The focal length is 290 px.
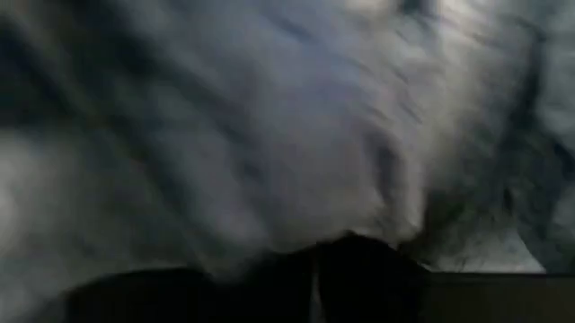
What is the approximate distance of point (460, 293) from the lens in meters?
0.034

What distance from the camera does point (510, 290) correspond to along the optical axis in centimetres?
3.4
